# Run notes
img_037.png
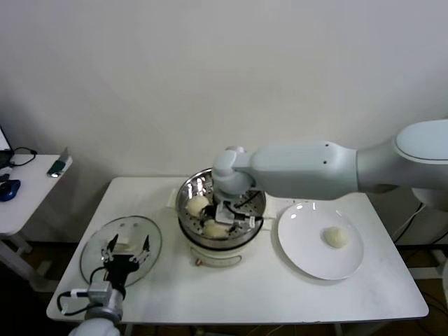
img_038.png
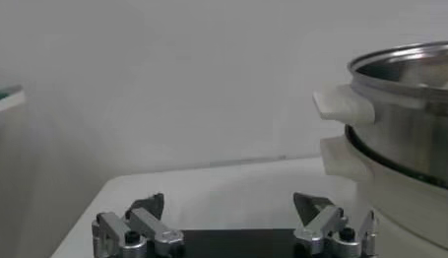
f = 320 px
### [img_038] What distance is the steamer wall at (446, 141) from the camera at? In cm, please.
22.4 cm.

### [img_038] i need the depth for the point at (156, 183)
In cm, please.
62.4 cm.

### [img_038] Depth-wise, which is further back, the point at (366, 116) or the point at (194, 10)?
The point at (194, 10).

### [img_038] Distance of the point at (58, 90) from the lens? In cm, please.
62.7 cm.

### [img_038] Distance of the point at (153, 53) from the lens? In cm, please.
59.7 cm.

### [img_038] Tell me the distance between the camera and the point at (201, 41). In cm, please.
58.8 cm.

